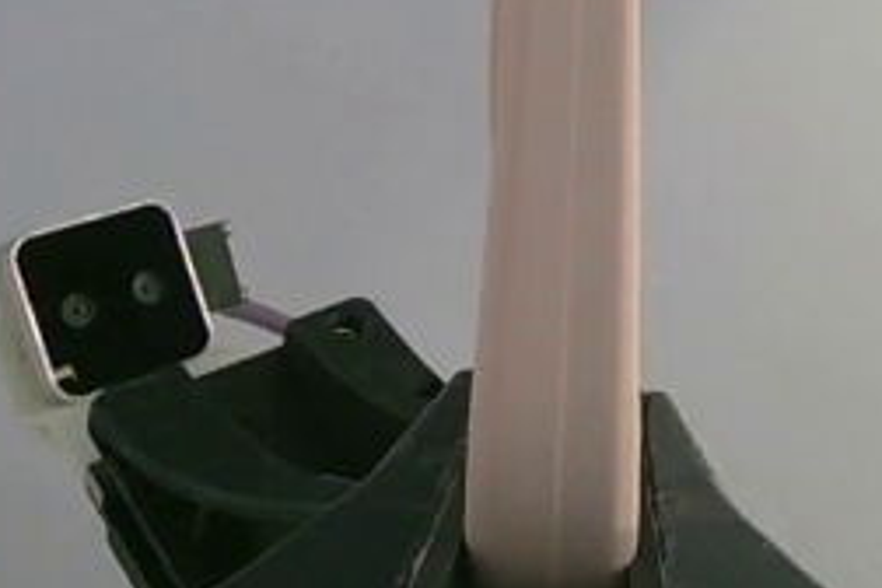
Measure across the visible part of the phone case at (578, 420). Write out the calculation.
True size ≈ 1.3 cm
Endpoints: (471, 419), (639, 422)
Size in pixels = √((639 − 471)² + (422 − 419)²) = 168 px
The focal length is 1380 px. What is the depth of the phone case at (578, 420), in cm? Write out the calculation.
Distance from the camera = focal length × true size / size in pixels = 1380 × 1.3 / 168 = 10.7 cm
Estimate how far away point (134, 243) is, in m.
0.34
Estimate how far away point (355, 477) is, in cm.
30.5
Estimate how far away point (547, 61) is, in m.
0.12
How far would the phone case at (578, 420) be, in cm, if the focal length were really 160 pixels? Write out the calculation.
Distance from the camera = focal length × true size / size in pixels = 160 × 1.3 / 168 = 1.2 cm
